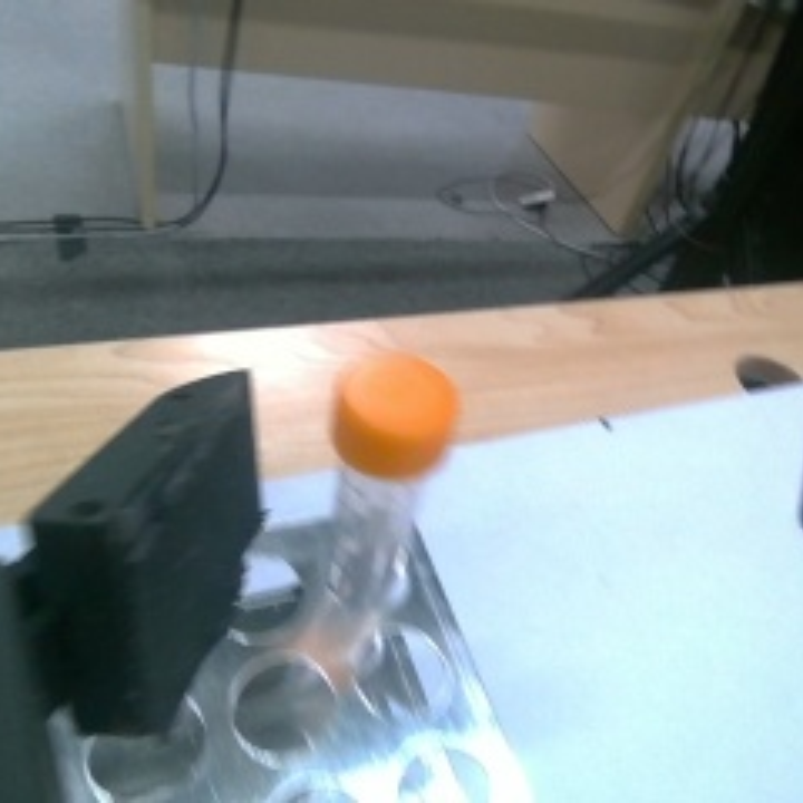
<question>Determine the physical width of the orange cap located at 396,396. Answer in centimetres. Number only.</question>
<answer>2.0</answer>
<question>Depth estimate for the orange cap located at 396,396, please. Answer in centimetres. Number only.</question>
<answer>12.2</answer>
